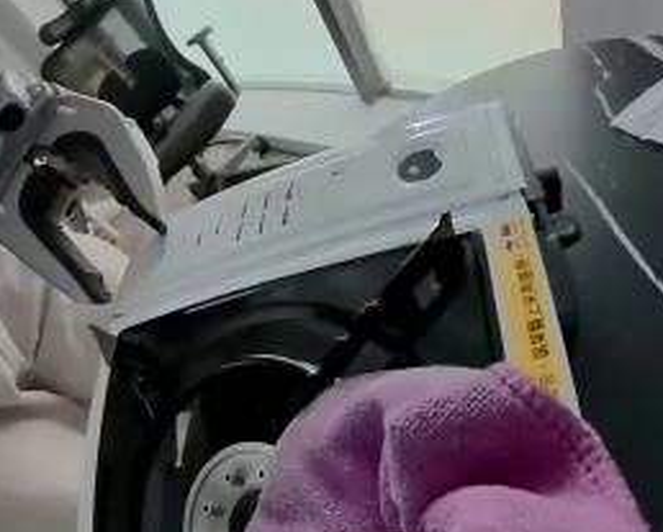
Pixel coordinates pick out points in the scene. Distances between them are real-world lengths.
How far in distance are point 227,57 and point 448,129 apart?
250.7 centimetres

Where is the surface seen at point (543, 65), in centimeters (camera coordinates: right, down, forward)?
(18.6, -20.5, 32.9)

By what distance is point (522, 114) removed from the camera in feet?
0.982

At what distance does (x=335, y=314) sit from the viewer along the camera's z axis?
0.165m

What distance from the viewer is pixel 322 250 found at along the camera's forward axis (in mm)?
187

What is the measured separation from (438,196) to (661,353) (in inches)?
5.69

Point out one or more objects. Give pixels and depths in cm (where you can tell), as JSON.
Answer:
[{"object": "cloth", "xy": [481, 474]}, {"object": "stove", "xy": [301, 201], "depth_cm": 21.1}]

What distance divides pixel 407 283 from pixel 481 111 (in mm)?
109

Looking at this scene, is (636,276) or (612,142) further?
(612,142)

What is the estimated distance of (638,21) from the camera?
0.478m

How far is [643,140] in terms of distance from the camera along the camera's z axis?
22.9 centimetres

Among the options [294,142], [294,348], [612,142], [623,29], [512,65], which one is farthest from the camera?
[294,142]

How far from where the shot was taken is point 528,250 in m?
0.137

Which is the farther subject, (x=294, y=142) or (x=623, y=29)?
(x=294, y=142)

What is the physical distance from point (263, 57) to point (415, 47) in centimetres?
99.3

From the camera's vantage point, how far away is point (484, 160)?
172mm

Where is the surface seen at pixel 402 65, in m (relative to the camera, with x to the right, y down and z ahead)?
(0.235, -0.797, 1.505)

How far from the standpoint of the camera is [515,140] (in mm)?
174
